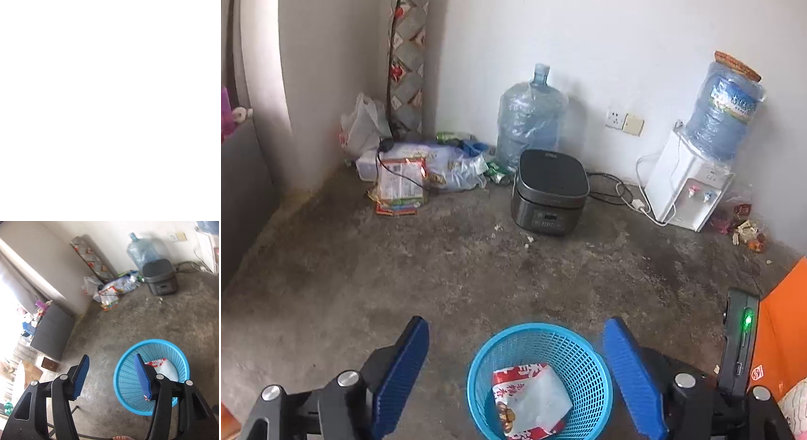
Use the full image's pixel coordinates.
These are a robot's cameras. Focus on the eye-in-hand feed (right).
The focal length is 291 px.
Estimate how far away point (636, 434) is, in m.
0.576
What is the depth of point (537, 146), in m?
1.072
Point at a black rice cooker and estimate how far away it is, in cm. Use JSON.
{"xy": [549, 192], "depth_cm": 85.4}
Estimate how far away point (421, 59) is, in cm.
99.7
